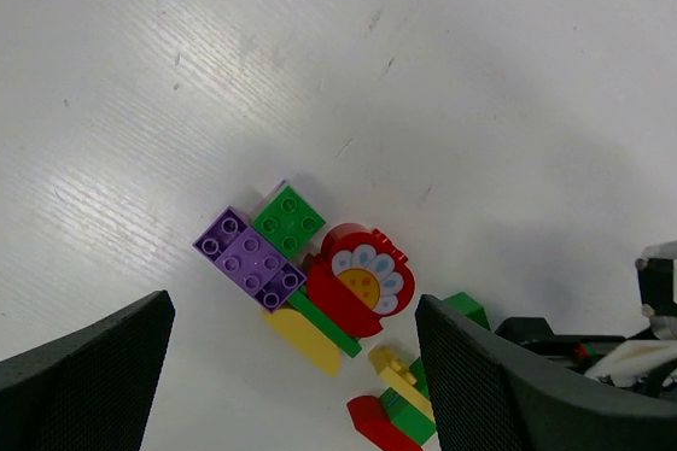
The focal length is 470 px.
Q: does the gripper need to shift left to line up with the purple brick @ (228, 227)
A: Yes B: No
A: A: Yes
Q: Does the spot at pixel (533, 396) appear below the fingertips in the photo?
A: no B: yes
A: B: yes
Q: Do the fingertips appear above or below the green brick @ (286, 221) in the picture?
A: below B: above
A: A: below
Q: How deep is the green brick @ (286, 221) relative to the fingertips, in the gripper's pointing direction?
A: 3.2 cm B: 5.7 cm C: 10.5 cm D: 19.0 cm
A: C: 10.5 cm
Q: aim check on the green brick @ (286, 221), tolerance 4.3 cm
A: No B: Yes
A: A: No
